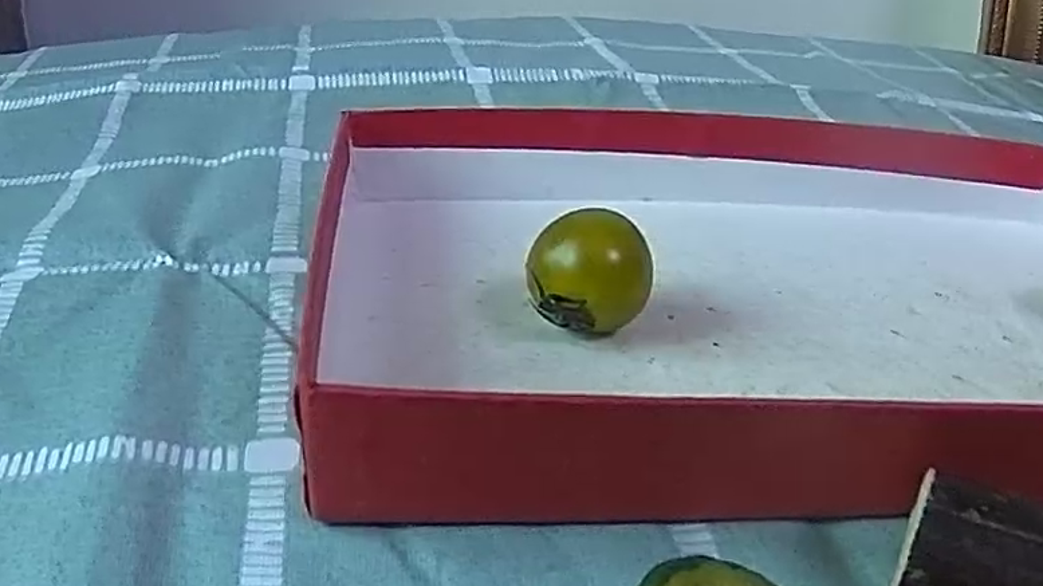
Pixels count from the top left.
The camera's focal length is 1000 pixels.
Splitting the image down the middle and listing items per half, on which half's list, left or right, does the red box at (x=865, y=313) not appear?
left

Would a gripper starting at the left edge of the image have more or less risk of hitting the red box at (x=865, y=313) than one at the right edge?
less

